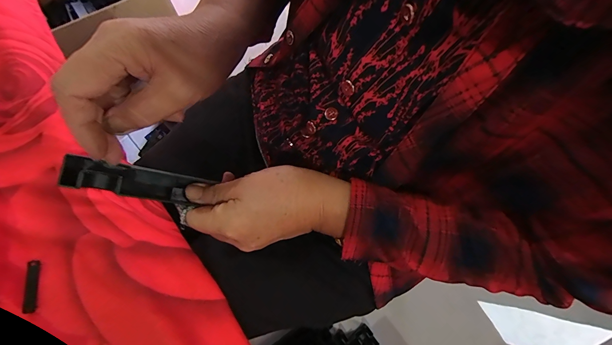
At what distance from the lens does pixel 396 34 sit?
0.648 feet

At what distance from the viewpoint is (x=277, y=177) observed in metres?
0.24

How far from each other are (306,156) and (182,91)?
0.14 metres

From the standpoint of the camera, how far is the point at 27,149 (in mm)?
312

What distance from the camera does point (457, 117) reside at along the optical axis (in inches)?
6.80

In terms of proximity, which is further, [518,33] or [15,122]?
[15,122]

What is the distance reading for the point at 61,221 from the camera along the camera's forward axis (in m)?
0.29

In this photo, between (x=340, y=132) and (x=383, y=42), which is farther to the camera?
(x=340, y=132)

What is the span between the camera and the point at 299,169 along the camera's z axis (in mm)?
255

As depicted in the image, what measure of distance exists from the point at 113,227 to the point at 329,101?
0.809 ft

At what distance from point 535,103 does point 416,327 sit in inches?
29.98

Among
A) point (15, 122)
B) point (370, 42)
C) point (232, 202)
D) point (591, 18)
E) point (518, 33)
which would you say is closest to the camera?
point (591, 18)

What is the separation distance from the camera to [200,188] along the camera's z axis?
26.2cm

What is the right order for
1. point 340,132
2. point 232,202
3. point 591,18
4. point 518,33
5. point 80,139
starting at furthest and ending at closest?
point 340,132, point 232,202, point 80,139, point 518,33, point 591,18

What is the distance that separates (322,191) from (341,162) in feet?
0.13

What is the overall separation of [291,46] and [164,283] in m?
0.26

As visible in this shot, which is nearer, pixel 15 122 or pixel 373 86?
pixel 373 86

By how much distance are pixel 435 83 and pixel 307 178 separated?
12.0 cm

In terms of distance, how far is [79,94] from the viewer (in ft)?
0.56

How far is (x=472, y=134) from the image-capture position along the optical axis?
16.5 centimetres

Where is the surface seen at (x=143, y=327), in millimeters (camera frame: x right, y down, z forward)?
(-152, 146, 276)

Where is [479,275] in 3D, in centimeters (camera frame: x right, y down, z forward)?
(13.8, 8.2, 23.5)

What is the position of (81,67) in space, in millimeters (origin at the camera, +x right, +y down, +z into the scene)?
(-126, -59, 166)
